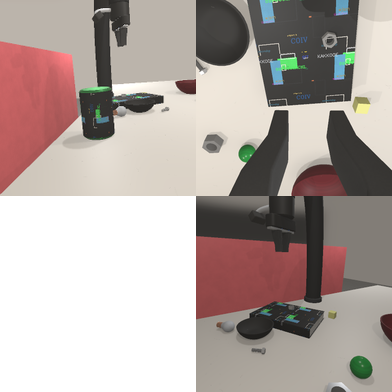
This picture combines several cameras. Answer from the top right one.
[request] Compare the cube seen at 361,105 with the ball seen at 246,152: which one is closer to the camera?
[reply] cube
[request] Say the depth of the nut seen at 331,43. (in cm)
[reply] 29.3
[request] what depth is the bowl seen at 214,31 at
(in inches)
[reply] 12.3
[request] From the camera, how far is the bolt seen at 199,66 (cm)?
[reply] 34.0
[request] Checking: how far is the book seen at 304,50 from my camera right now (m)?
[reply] 0.305
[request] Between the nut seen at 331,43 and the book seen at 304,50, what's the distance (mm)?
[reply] 42
